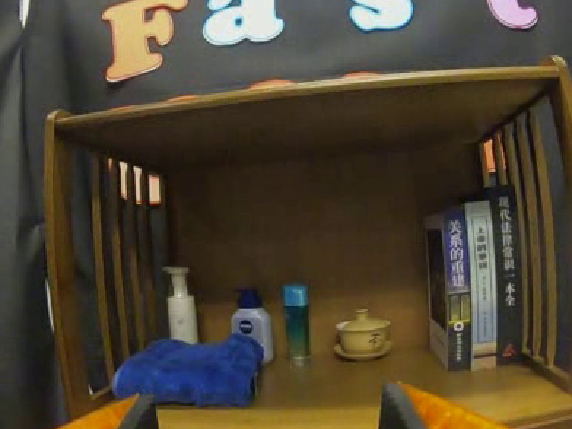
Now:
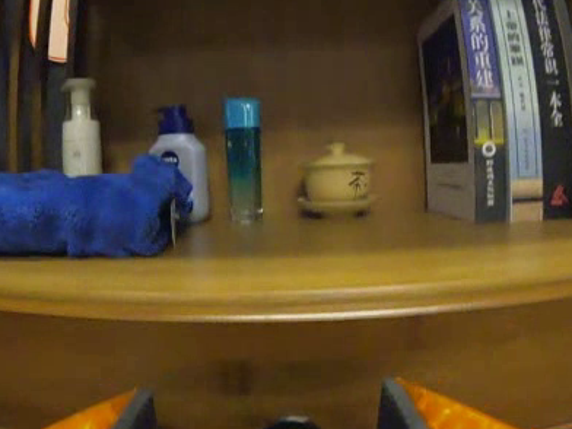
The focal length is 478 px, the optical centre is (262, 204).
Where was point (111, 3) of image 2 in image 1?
[189, 190]
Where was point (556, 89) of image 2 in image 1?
[511, 280]
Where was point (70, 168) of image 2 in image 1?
[177, 332]
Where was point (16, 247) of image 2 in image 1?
[164, 402]
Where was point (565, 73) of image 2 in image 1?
[519, 265]
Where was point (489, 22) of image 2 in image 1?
[465, 238]
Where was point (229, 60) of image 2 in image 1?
[285, 243]
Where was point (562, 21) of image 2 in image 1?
[521, 221]
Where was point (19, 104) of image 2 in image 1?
[139, 290]
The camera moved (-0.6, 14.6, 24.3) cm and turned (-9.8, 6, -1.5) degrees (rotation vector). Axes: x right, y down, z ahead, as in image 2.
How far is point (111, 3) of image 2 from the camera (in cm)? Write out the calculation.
In image 1: (189, 190)
Lens distortion: too large to triangulate
Depth by eye ≈ 58.2 cm
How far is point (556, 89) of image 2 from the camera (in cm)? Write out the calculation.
In image 1: (511, 280)
Lens distortion: too large to triangulate
Depth by eye ≈ 37.8 cm
